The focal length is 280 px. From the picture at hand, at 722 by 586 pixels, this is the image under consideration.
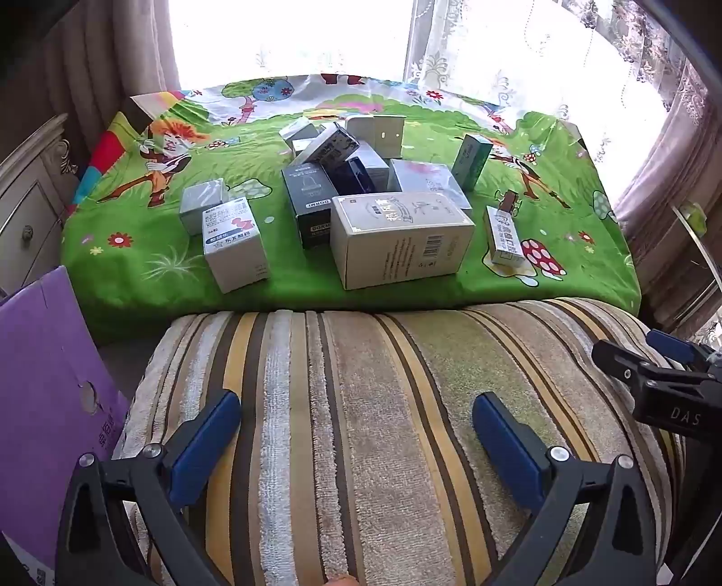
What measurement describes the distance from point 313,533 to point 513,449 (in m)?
0.068

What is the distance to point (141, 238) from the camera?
22.8 cm

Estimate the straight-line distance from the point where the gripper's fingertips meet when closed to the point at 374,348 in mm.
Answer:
20

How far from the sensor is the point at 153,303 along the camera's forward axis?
187 millimetres

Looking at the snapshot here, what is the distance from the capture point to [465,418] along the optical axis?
0.102 metres

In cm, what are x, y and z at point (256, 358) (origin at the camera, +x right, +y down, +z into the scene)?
(-4.9, 2.3, 13.0)

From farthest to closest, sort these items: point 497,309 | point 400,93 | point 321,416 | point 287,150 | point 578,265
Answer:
point 400,93 > point 287,150 > point 578,265 > point 497,309 > point 321,416

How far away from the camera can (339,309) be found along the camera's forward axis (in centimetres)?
20.3

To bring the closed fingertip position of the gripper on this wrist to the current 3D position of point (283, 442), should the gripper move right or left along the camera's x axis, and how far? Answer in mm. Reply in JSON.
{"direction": "left", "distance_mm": 27}

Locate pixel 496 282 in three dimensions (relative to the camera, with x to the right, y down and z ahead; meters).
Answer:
(0.120, -0.025, 0.217)

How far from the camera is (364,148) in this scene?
0.279m

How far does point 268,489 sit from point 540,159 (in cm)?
63.4

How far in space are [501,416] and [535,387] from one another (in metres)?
0.049

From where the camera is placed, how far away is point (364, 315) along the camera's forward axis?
18.2 cm

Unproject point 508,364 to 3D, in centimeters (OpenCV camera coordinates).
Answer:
(8.1, 2.8, 13.0)

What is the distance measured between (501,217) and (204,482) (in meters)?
0.318

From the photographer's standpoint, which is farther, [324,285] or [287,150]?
[287,150]

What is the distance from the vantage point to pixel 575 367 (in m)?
0.124

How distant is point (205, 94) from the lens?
442 mm

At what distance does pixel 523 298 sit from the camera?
212 millimetres

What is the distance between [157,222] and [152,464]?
285mm

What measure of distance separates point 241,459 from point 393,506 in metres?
0.057

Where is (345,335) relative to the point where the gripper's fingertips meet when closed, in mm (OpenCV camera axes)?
(-5, -22, 17)

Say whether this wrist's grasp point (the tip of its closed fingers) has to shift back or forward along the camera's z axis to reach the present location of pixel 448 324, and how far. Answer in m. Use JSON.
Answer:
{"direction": "forward", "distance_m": 0.037}

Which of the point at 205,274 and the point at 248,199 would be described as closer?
the point at 205,274

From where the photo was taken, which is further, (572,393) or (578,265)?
(578,265)

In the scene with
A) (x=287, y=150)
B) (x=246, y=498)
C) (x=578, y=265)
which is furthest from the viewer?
(x=287, y=150)
